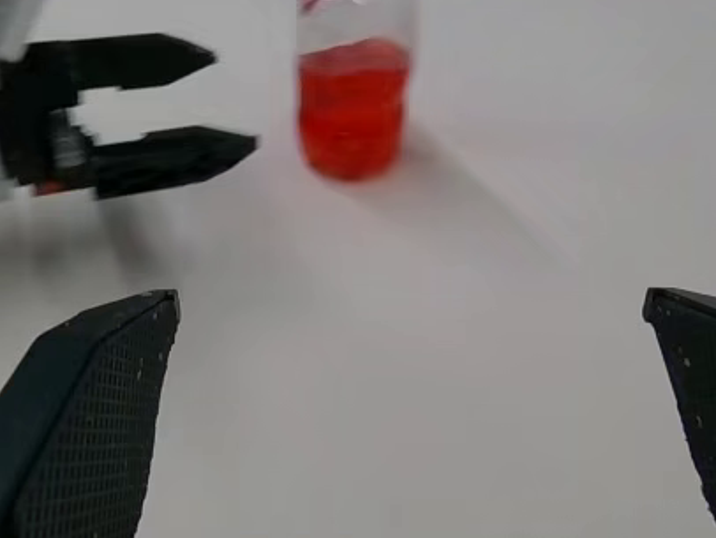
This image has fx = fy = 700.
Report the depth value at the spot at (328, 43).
roughly 35.6 cm
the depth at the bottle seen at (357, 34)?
roughly 35.4 cm
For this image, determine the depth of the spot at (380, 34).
roughly 35.8 cm
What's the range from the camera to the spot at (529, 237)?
roughly 38.7 cm
